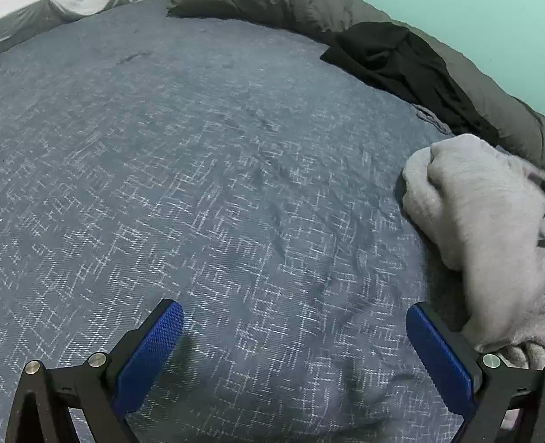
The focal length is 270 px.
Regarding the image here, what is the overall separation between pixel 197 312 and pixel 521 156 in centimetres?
111.6

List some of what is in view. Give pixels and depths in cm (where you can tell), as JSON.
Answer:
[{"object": "pale grey pillow", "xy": [50, 4]}, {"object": "blue patterned bedspread", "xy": [205, 185], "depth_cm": 24.0}, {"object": "light grey knit garment", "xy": [487, 229]}, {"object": "black garment", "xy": [404, 57], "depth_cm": 58.0}]

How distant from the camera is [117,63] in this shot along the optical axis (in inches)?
13.29

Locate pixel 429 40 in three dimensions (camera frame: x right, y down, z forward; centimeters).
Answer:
(52.9, -63.6, 68.5)

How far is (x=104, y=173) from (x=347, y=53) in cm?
60.9

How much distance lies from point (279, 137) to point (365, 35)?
50.8 centimetres

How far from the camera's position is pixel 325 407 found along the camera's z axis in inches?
6.15

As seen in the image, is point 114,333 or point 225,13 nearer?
point 114,333

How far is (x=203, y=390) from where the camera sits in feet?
0.461

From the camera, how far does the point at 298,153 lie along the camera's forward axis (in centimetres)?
31.5

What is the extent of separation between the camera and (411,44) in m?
0.592

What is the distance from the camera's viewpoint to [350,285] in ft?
0.755

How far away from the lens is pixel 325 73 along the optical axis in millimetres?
522

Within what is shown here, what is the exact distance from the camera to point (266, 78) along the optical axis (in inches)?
16.63

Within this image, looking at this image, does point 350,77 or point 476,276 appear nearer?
point 476,276

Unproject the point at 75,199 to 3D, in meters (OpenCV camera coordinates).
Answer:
(-0.161, -0.017, 0.180)

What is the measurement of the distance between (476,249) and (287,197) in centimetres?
19.1

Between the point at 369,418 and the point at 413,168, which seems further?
the point at 413,168
